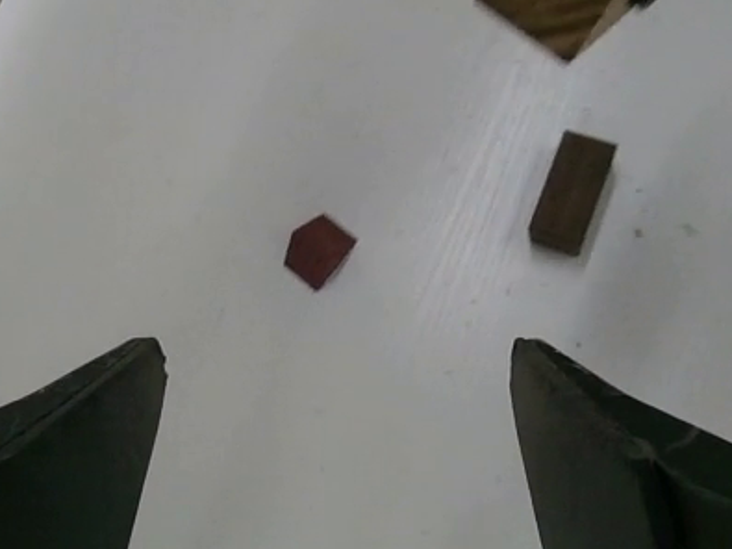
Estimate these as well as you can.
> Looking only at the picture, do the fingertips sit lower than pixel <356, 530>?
No.
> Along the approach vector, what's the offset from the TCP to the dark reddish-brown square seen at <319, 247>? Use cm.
20.5 centimeters in the pointing direction.
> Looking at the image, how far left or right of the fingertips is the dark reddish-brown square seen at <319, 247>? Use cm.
From here, 1.7 centimeters left.
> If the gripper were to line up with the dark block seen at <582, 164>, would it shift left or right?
I'm going with right.
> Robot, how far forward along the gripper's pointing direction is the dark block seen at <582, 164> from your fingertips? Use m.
Around 0.211 meters to go.
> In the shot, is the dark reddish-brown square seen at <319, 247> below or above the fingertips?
In the shot, the dark reddish-brown square seen at <319, 247> is above the fingertips.
